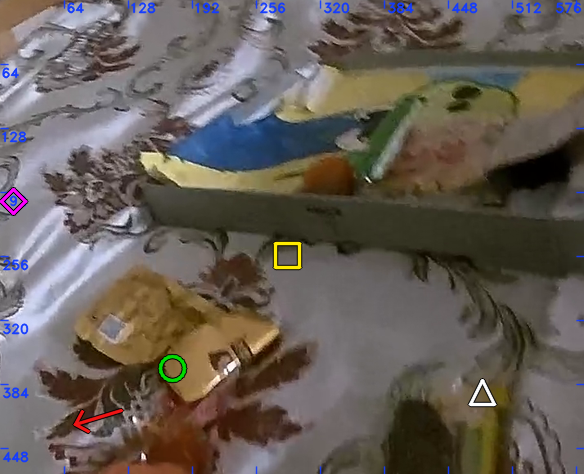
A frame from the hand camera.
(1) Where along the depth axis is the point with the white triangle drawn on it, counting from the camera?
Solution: 0.251 m
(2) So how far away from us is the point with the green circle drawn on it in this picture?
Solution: 0.311 m
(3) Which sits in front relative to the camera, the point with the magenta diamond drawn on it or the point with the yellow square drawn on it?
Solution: the point with the yellow square drawn on it
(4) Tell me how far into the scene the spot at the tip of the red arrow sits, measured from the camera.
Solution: 0.292 m
